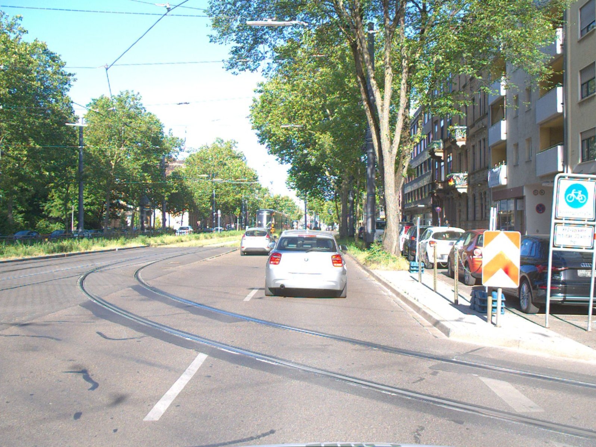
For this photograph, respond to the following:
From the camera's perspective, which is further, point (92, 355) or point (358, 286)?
point (358, 286)

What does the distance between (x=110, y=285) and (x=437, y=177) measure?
5270 cm

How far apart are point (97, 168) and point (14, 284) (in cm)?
5529

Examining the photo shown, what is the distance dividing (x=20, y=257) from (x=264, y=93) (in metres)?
27.9

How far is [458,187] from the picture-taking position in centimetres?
4928

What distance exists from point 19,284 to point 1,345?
8.37 metres

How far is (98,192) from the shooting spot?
7609cm

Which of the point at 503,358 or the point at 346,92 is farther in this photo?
the point at 346,92

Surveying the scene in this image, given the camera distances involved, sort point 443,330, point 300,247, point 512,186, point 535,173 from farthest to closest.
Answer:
point 512,186
point 535,173
point 300,247
point 443,330

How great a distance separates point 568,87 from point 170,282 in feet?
73.6

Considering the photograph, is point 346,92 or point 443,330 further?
point 346,92

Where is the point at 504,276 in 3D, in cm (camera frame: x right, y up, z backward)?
(294, -73, -847)

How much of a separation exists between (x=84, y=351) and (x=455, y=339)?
4549 millimetres

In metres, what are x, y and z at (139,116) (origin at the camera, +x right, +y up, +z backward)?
(-18.75, 12.04, -71.92)

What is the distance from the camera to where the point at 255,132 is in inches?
2278

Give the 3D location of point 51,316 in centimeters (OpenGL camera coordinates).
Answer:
(-392, -142, -976)

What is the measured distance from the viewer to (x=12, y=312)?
388 inches

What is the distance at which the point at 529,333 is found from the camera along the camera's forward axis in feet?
25.4

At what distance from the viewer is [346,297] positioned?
12.5 m

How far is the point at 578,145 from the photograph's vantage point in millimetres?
27905

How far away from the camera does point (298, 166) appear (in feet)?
250

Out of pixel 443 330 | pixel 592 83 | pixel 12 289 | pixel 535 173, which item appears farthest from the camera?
pixel 535 173

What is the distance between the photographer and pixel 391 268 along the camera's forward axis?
791 inches
